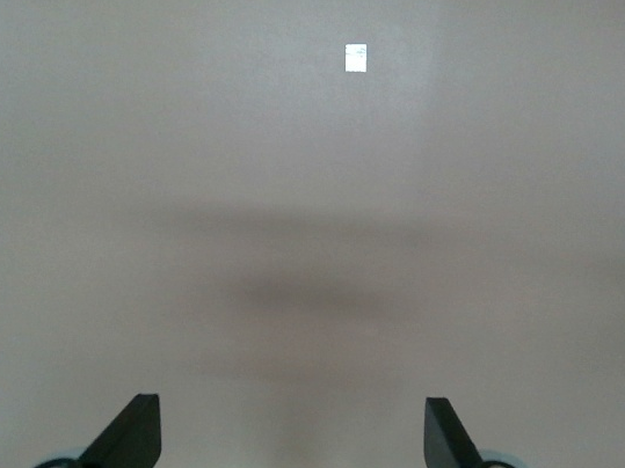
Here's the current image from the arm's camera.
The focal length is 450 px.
| the point at (82, 331) observed depth (centimetres) | 61 |
| the point at (78, 184) observed depth (centimetres) | 56 |
| distance camera to the point at (247, 319) (centimetres) | 60 |
| the point at (17, 251) distance to camera (centimetres) | 59 |
| nearest pick (the point at (535, 400), the point at (0, 82)) | point at (0, 82) |
